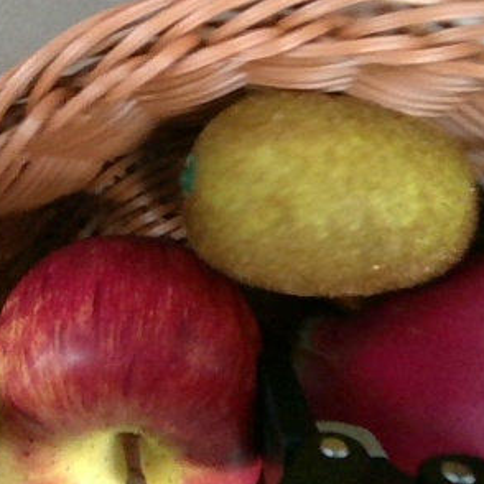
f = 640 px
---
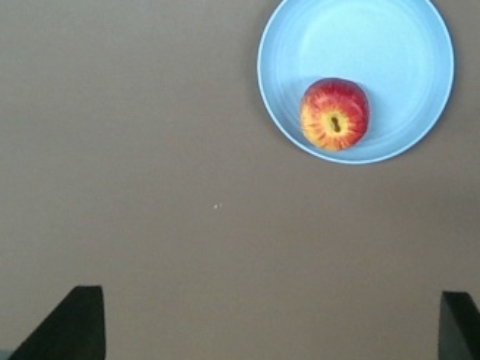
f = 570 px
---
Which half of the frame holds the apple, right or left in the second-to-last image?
Left.
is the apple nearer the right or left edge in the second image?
Right.
